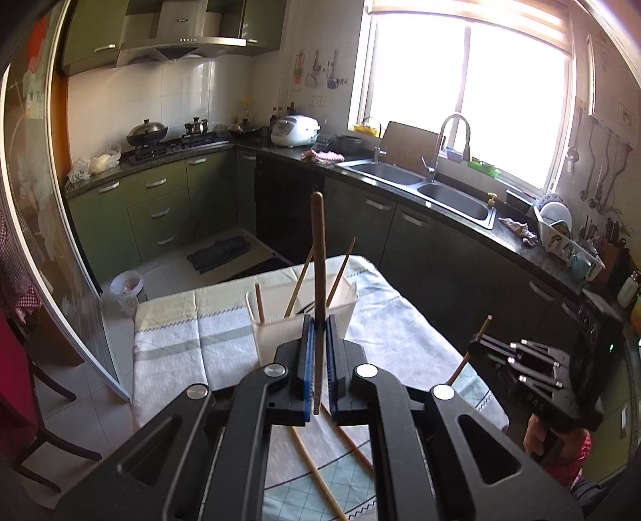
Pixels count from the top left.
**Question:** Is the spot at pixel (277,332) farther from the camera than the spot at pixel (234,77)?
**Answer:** No

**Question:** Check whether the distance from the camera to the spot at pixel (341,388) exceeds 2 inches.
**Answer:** Yes

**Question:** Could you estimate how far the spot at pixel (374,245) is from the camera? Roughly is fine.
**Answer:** 45 inches

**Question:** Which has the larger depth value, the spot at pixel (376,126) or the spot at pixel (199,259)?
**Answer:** The spot at pixel (199,259)

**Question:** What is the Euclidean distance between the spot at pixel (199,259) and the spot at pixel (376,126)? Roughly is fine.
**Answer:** 64 inches

